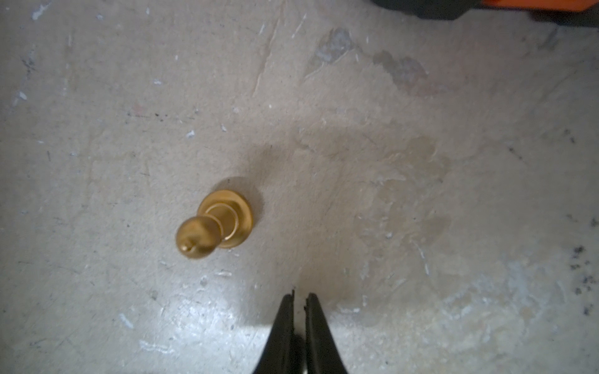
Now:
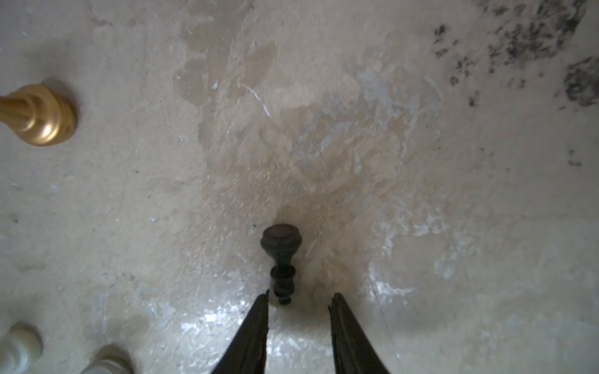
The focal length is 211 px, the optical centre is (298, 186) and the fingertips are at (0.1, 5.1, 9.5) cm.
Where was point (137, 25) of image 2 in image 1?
[336, 160]
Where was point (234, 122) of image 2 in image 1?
[396, 270]
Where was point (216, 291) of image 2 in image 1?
out of view
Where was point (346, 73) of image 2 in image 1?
[499, 259]
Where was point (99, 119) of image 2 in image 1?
[273, 229]
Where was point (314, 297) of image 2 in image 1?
out of view
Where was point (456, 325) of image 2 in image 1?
out of view
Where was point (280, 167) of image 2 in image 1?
[424, 320]
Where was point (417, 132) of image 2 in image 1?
[540, 322]
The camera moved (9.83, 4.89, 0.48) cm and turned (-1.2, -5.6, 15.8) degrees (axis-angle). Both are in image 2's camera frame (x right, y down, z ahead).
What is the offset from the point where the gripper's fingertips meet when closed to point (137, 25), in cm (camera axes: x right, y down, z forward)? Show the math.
Match in image 1: (336, 160)
Lens distortion: small
Without the rotation = (336, 160) rotated by (1.2, 5.6, -15.8) degrees = (348, 142)
Parallax in x = 348 − 137 = 211 px
Pixels from centre = 348 − 298 = 50 px
Depth = (focal length × move right − pixels from centre × move ahead) / parallax = (211 × 9.83 − 50 × 0.48) / 211 = (2074.13 − 24) / 211 = 2050.13 / 211 = 9.7 cm
Right of the camera ≈ -7.5 cm
Down from the camera ≈ -7.0 cm
Offset = (right, down, depth) − fingertips = (-7.5, -7.0, 9.7) − (0.1, 5.1, 9.5) = (-7.6, -12.1, 0.2) cm
If I closed now, would that point be between the fingertips? no
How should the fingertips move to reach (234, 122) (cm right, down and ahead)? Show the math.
Match in image 1: (396, 270)
Lens distortion: small
Without the rotation = (396, 270) rotated by (1.2, 5.6, -15.8) degrees = (441, 235)
Parallax in x = 441 − 234 = 207 px
Pixels from centre = 441 − 298 = 143 px
Depth = (focal length × move right − pixels from centre × move ahead) / parallax = (211 × 9.83 − 143 × 0.48) / 207 = (2074.13 − 68.64) / 207 = 2005.49 / 207 = 9.7 cm
Right of the camera = (x − centre x) × depth / focal length = (234 − 298) × 9.7 / 211 = -2.9 cm
Down from the camera = (y − centre y) × depth / focal length = (122 − 186) × 9.7 / 211 = -2.9 cm
Offset = (right, down, depth) − fingertips = (-2.9, -2.9, 9.7) − (0.1, 5.1, 9.5) = (-3.0, -8.0, 0.2) cm
If I closed now, would that point be between the fingertips? no
